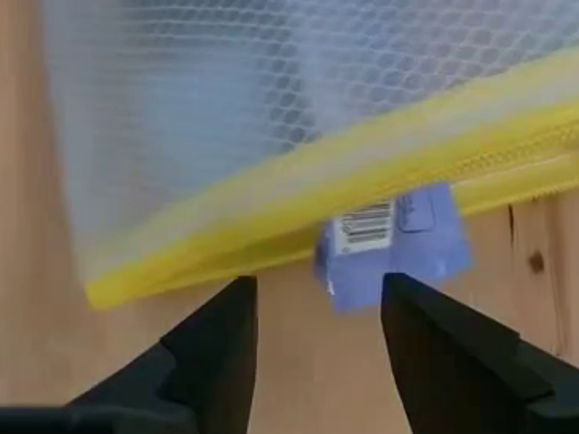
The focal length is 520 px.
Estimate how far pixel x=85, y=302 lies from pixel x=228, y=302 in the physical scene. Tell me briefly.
Straight-line distance, pixel x=228, y=302 to pixel x=85, y=302: 9.8 centimeters.
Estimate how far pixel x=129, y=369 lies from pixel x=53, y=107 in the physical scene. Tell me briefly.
Straight-line distance, pixel x=53, y=107 to pixel x=129, y=369: 14.2 centimeters.
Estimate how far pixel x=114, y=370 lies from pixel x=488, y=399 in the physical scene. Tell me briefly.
Straight-line distance, pixel x=488, y=399 to pixel x=114, y=370: 12.8 centimeters.
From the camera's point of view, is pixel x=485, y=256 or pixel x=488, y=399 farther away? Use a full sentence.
Of pixel x=488, y=399 and pixel x=485, y=256, the one with the larger depth is pixel x=485, y=256.
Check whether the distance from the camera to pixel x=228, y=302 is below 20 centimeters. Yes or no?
yes
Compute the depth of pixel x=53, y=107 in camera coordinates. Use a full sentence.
From where the picture was taken, pixel x=53, y=107 is about 17.8 centimeters away.
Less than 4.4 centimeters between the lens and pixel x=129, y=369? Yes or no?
no
